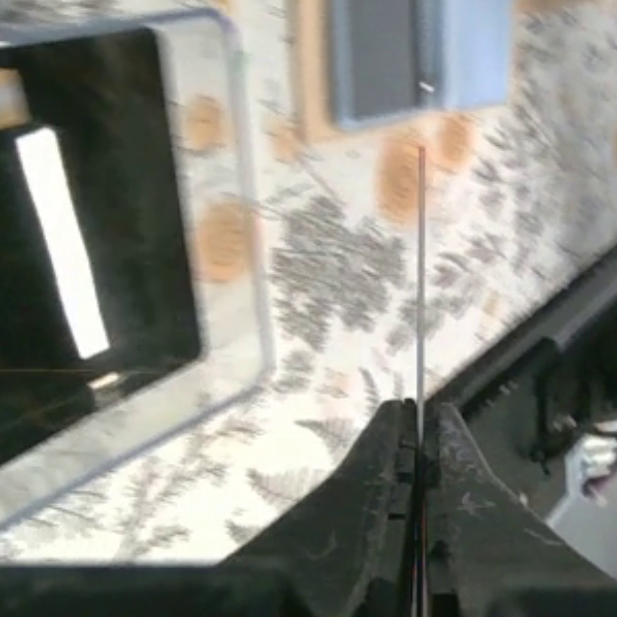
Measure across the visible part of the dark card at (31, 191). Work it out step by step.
Real size ≈ 8.3 cm
Opposite edges: (8, 49), (69, 426)
Size in the image = √((69 - 8)² + (426 - 49)²) = 382 px
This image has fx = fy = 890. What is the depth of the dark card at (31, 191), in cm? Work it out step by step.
Depth = focal length × real size / size in the image = 890 × 8.3 / 382 = 19.3 cm
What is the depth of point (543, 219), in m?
0.504
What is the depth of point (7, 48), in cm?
17.5
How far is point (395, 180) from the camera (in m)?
0.376
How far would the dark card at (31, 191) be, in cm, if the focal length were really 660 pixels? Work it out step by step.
Depth = focal length × real size / size in the image = 660 × 8.3 / 382 = 14.3 cm
